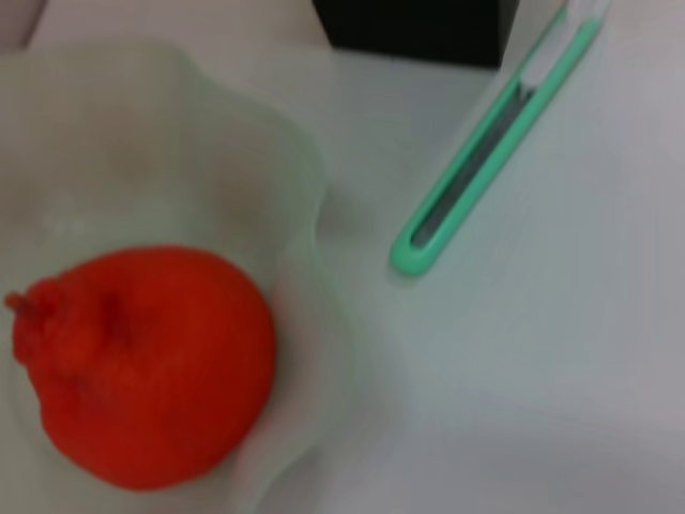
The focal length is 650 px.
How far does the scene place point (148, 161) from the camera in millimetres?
256

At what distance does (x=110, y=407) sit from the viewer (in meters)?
0.193

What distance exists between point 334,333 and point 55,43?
8.91 inches

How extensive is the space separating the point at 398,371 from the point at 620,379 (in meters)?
0.073

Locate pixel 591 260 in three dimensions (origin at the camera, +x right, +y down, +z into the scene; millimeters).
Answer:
(89, 0, 229)

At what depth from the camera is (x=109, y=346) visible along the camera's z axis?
19.2 centimetres

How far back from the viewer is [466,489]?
0.218m

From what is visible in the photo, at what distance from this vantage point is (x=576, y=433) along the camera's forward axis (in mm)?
214

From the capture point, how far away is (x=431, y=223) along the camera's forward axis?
242 millimetres

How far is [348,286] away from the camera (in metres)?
0.250

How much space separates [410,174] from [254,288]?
0.255ft

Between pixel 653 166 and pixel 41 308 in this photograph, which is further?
pixel 653 166

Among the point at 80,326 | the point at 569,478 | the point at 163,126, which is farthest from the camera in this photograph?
the point at 163,126

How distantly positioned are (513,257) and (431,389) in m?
0.056

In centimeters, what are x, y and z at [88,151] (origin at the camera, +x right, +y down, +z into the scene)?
(-9.7, -4.3, 25.8)

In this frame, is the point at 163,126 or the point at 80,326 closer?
the point at 80,326

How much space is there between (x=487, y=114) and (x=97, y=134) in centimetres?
14.9

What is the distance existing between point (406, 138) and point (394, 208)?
30 mm

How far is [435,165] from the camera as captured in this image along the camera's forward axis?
25.6cm

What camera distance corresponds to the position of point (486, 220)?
243 millimetres

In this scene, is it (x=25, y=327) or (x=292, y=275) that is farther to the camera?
(x=292, y=275)

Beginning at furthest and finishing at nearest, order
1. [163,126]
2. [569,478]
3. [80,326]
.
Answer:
[163,126], [569,478], [80,326]

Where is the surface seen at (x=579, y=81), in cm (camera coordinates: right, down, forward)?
(9.3, -6.8, 25.0)
